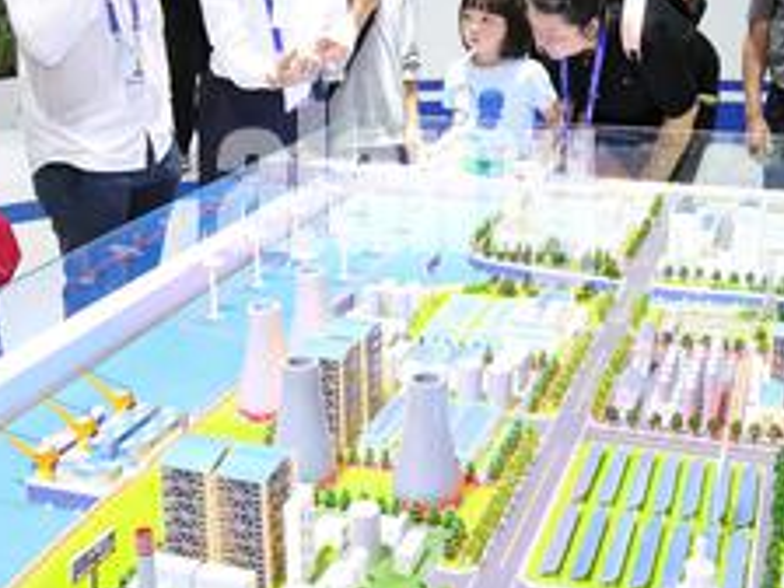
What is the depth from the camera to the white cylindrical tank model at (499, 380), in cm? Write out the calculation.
Opposite edges: (499, 360), (499, 407)
True size parallel to the image plane ≈ 7.1 cm
Apparent size = 407 − 360 = 47 px
Focal length ≈ 1230 px
Depth = focal length × true size / apparent size = 1230 × 7.1 / 47 = 185.8 cm
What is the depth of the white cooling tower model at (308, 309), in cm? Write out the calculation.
Opposite edges: (310, 266), (304, 341)
True size parallel to the image plane ≈ 12.6 cm
Apparent size = √((310 − 304)² + (341 − 266)²) = 75 px
Depth = focal length × true size / apparent size = 1230 × 12.6 / 75 = 206.6 cm
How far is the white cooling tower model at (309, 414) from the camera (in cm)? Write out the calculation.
Opposite edges: (294, 356), (315, 485)
True size parallel to the image plane ≈ 17.1 cm
Apparent size = √((315 − 294)² + (485 − 356)²) = 131 px
Depth = focal length × true size / apparent size = 1230 × 17.1 / 131 = 160.6 cm
